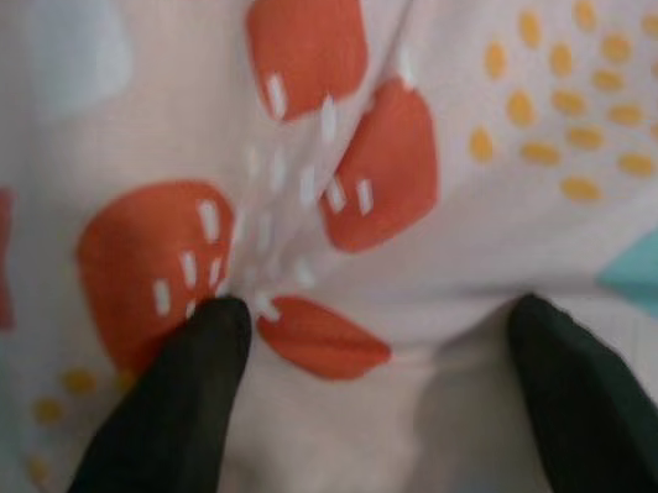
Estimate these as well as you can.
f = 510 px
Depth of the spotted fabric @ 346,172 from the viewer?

9.5 cm

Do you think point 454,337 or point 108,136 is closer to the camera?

point 108,136

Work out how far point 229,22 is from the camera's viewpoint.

8.1 cm

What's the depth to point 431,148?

9.7 cm

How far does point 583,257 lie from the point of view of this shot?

10.5 cm

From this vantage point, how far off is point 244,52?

8.8 cm

